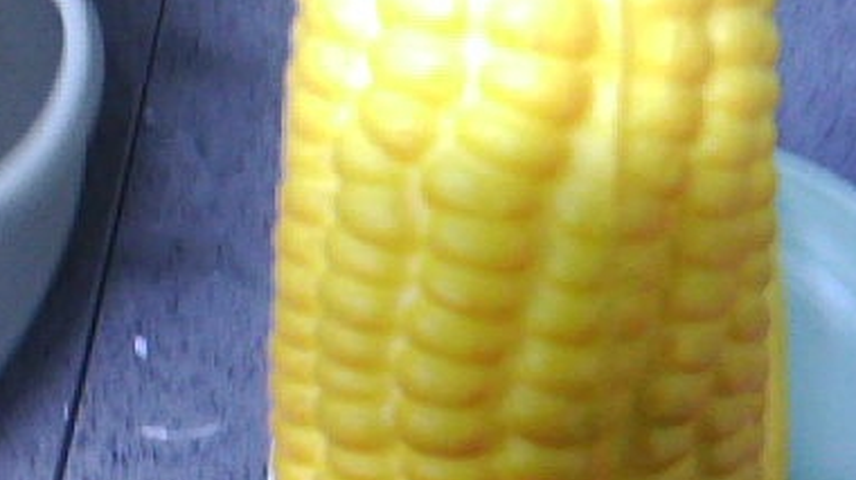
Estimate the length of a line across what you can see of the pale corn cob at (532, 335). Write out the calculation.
True span: about 4.3 cm
Edge pixels: (275, 335), (776, 335)
Span in the image = 776 - 275 = 501 px
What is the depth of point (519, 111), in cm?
7.9
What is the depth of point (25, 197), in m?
0.20
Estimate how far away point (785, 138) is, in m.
0.34
